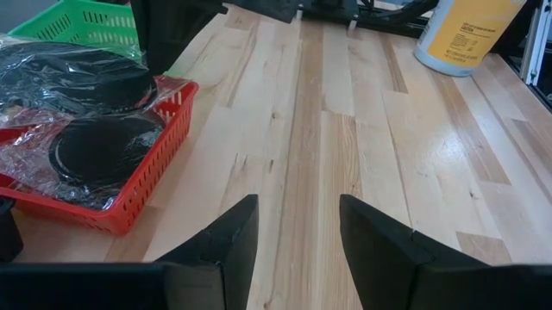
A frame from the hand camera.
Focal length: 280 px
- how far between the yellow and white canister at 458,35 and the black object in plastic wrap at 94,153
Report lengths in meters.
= 0.505
